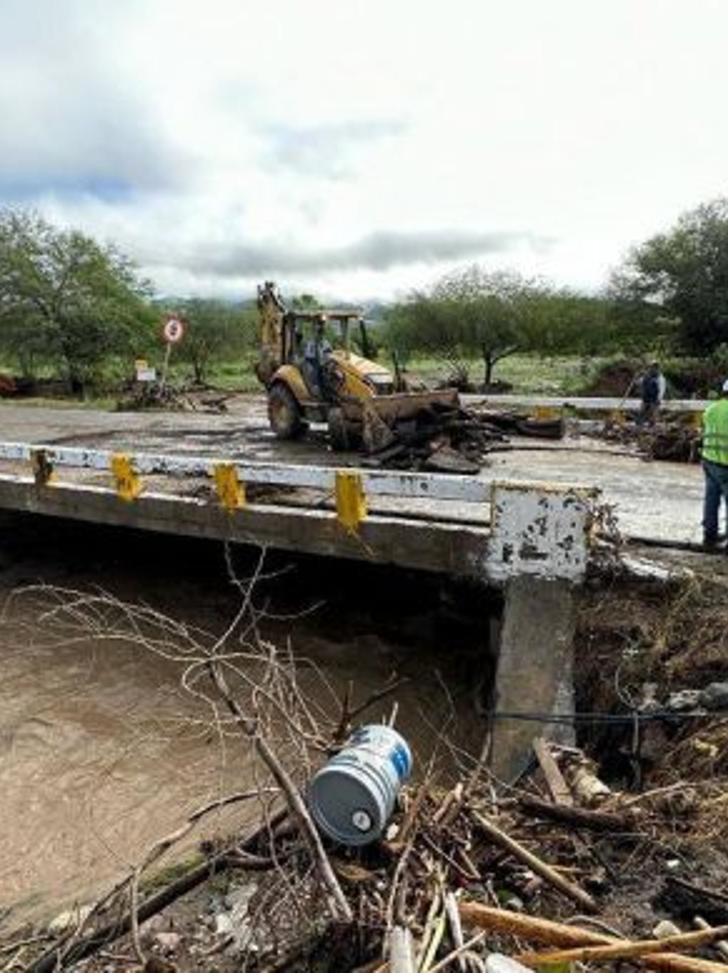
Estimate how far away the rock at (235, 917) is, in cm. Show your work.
Opposite edges: (238, 885), (236, 951)
Real size ~ 23.9 cm
Size in the image = sqrt((238 - 236)**2 + (951 - 885)**2) = 66 px
Focal length ~ 700 px
Depth = focal length * real size / size in the image = 700 * 23.9 / 66 = 253.5 cm
